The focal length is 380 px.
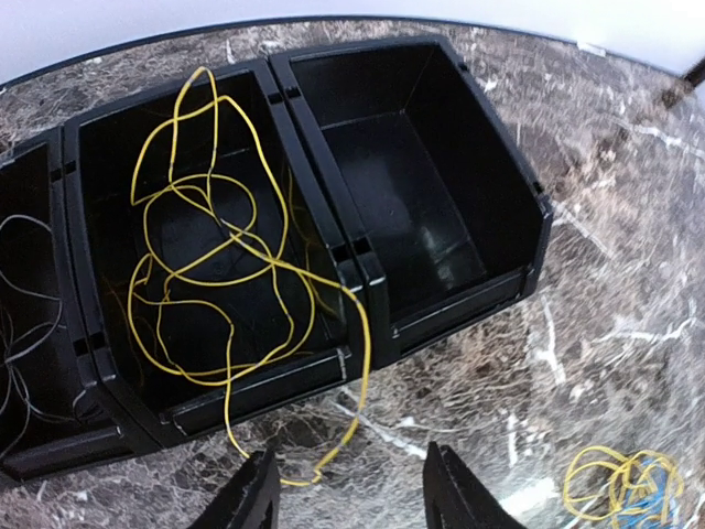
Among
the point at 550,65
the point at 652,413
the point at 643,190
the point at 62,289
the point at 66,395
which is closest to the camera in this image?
the point at 62,289

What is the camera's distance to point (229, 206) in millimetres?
239

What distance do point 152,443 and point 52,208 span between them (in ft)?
0.417

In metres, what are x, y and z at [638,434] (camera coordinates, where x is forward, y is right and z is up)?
(0.244, 0.266, -0.152)

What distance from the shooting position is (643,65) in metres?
0.420

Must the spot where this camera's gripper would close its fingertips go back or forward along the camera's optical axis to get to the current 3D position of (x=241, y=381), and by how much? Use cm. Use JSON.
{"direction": "forward", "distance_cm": 7.9}

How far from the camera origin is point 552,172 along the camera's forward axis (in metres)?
0.299

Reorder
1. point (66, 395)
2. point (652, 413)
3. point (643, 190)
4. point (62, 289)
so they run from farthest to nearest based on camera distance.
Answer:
point (643, 190) → point (652, 413) → point (66, 395) → point (62, 289)

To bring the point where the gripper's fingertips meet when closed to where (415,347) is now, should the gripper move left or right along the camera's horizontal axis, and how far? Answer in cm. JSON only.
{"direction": "right", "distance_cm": 3.7}

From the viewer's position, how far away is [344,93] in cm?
23.6

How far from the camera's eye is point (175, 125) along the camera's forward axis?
19.0 centimetres

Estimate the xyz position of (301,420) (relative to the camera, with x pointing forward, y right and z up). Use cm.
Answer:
(21.3, -2.5, -9.3)

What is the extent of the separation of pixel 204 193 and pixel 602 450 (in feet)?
1.194

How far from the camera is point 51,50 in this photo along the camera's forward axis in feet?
0.836

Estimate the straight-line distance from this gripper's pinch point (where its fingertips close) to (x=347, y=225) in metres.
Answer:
0.101

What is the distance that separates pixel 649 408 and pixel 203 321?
0.384 m

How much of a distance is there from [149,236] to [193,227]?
0.101 ft

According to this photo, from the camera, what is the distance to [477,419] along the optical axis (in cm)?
23.0

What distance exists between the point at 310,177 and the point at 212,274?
9.8 cm

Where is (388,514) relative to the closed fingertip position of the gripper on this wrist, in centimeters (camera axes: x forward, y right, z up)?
(11.1, 2.6, -10.4)

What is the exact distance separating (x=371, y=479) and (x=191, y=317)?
0.150 meters

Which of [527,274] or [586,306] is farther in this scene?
[586,306]

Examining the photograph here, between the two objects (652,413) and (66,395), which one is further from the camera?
(652,413)

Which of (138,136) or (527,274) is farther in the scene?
(527,274)

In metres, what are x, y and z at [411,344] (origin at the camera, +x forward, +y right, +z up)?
(0.201, 0.037, -0.043)

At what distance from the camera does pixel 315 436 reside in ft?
0.695

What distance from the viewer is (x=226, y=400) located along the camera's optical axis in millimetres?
168
